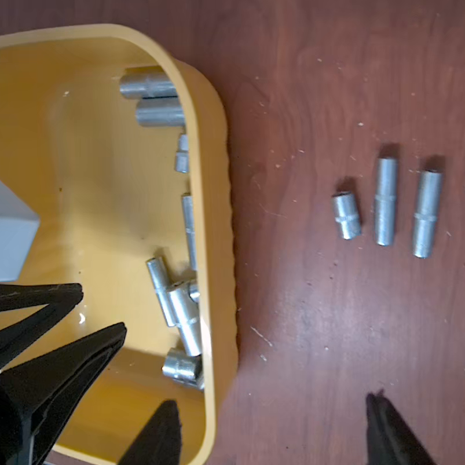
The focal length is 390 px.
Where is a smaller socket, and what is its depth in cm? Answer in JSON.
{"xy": [344, 204], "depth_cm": 22.3}
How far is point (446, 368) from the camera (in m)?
0.23
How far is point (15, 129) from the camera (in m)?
0.27
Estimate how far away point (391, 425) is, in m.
0.08
